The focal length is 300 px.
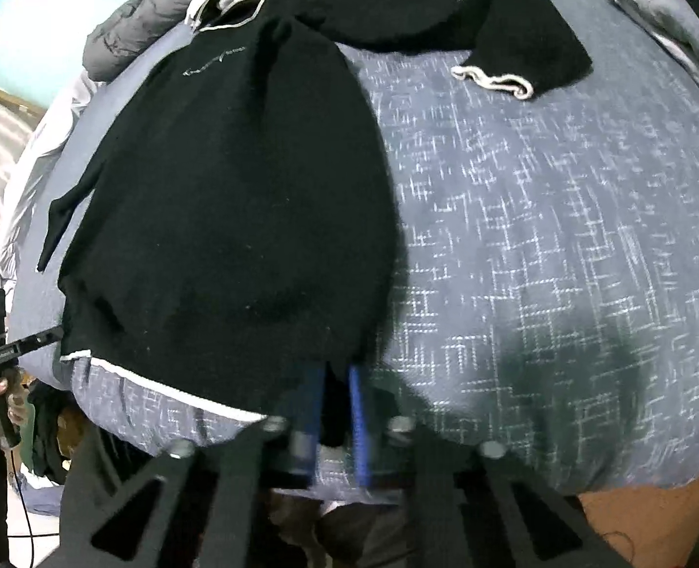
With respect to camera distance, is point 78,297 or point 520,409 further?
point 78,297

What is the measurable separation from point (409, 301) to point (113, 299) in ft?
0.840

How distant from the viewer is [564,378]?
0.094 metres

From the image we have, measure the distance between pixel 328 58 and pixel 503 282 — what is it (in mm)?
238

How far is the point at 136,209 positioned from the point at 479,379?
318 millimetres

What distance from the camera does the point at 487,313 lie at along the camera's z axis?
0.119 metres

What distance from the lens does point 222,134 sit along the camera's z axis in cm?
21.3

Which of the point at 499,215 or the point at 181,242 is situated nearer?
the point at 499,215

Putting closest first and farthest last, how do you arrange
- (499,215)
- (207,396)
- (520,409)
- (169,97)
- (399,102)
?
(520,409)
(499,215)
(207,396)
(399,102)
(169,97)

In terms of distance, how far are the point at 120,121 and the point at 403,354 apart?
1.876ft

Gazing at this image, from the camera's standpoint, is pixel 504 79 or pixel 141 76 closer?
pixel 504 79

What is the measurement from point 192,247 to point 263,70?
0.636 feet

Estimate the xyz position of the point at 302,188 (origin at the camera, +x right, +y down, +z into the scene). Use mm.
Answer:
(-28, -58, 173)

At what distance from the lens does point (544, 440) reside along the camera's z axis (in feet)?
0.293

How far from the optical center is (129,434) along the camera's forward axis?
184 mm

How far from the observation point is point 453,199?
0.468ft

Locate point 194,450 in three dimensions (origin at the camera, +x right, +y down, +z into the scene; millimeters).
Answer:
(-40, 44, 63)

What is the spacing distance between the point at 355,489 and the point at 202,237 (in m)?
0.180

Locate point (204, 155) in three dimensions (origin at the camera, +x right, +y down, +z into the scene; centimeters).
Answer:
(-12.1, -11.0, 21.6)

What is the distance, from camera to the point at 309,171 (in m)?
0.175

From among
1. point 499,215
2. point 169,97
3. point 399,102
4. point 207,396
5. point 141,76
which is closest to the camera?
point 499,215

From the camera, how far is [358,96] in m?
0.191

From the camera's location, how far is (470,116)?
15.4 cm
